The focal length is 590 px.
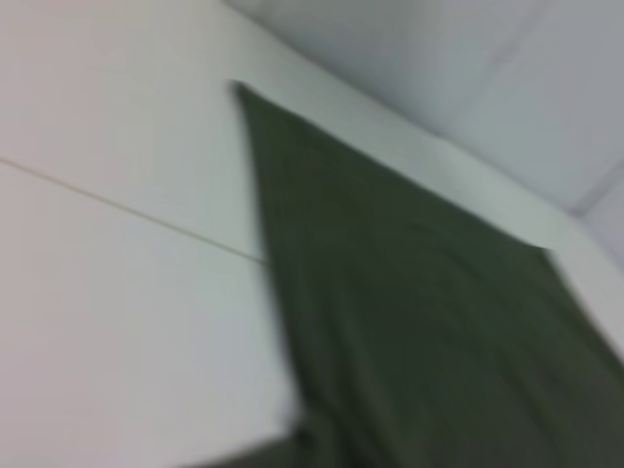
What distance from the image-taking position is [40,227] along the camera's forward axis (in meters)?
0.32

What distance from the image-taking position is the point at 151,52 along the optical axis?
1.920 feet

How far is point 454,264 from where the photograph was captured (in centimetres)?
63.6

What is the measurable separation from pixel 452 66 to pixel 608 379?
56.2 cm

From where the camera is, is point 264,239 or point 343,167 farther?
point 343,167

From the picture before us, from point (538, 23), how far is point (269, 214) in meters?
0.72

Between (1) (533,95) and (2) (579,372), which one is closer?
(2) (579,372)

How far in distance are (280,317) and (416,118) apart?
73.4 centimetres

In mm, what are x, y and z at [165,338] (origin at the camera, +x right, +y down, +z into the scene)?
(-74, 54, 318)

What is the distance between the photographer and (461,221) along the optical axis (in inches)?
30.16

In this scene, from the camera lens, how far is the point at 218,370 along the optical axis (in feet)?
1.06

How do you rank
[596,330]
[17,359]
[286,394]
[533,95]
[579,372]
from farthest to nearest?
[533,95] → [596,330] → [579,372] → [286,394] → [17,359]

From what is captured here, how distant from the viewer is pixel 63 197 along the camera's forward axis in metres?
0.35

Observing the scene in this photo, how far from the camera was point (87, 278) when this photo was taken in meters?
0.32

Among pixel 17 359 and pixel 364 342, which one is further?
pixel 364 342

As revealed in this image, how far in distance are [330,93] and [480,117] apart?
34.2 cm

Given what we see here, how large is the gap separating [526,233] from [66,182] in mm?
748

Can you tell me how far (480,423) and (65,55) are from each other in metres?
0.43

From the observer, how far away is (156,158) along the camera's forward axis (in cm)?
44.5

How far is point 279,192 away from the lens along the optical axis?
516 millimetres

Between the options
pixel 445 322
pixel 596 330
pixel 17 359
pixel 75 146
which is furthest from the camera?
pixel 596 330

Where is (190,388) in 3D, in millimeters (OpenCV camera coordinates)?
(-58, 77, 302)

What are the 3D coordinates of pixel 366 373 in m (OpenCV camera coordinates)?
(0.040, 0.090, 0.391)
